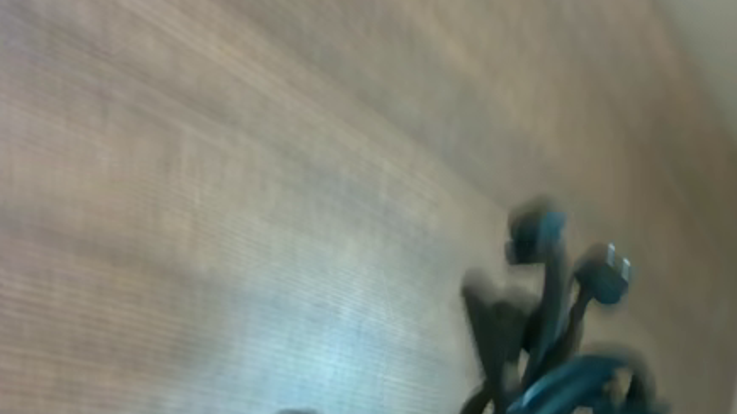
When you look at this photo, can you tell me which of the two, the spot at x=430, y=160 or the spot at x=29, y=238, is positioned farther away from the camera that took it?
the spot at x=430, y=160
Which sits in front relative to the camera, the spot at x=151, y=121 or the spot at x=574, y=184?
the spot at x=151, y=121
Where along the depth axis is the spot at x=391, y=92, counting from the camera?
about 10.6 inches
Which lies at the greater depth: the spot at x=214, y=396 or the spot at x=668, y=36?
the spot at x=668, y=36
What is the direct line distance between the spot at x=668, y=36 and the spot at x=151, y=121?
about 17.3 inches
